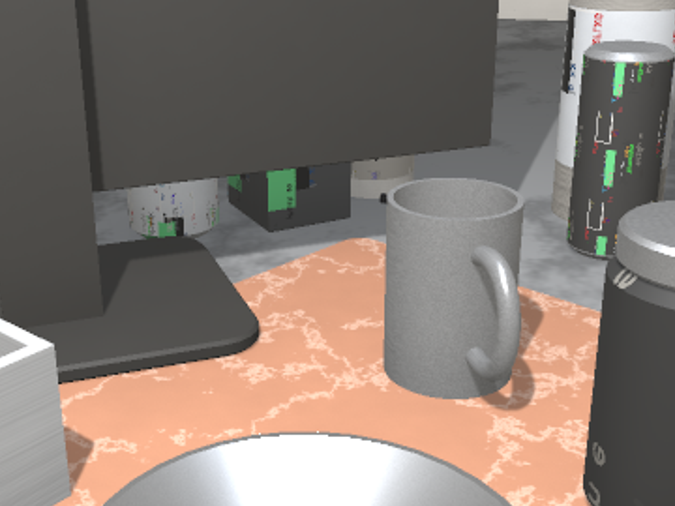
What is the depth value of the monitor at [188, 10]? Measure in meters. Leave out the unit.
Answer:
0.537
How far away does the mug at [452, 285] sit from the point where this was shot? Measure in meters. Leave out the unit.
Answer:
0.470
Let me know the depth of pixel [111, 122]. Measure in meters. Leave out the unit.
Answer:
0.543
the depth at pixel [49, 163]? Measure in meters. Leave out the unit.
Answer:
0.511
